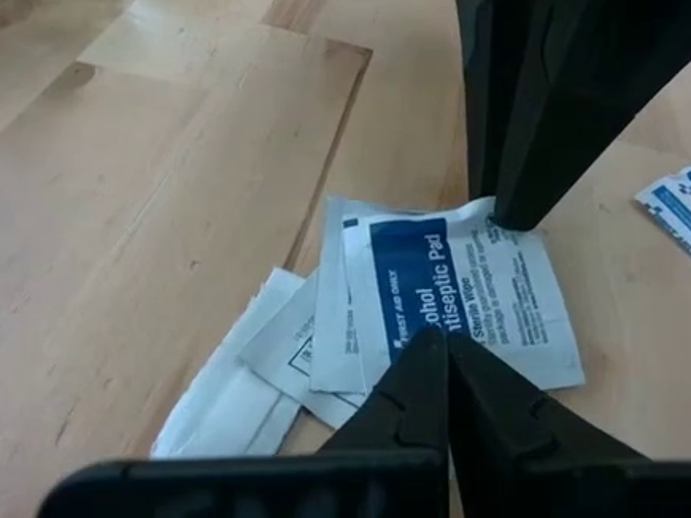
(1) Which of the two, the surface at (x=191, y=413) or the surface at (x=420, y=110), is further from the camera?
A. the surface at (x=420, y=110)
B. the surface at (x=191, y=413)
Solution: A
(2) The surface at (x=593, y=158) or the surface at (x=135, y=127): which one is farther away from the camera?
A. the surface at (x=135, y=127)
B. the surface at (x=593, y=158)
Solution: A
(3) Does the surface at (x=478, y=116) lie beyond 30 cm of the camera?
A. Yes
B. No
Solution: B
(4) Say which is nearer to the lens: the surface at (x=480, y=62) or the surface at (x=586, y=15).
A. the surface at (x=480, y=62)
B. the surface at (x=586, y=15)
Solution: B
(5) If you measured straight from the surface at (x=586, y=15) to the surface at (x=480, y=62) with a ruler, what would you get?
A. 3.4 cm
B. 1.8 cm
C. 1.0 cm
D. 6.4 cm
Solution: A
